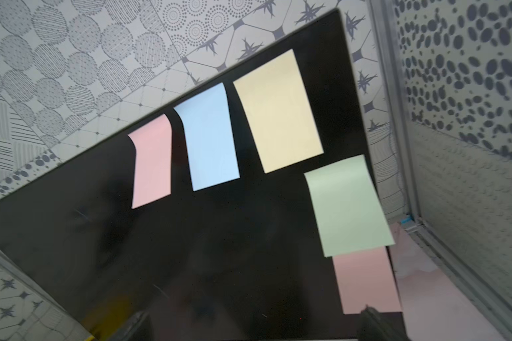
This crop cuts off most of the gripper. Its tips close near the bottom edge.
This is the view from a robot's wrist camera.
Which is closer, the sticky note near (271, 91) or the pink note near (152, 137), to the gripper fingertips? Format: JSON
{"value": "sticky note"}
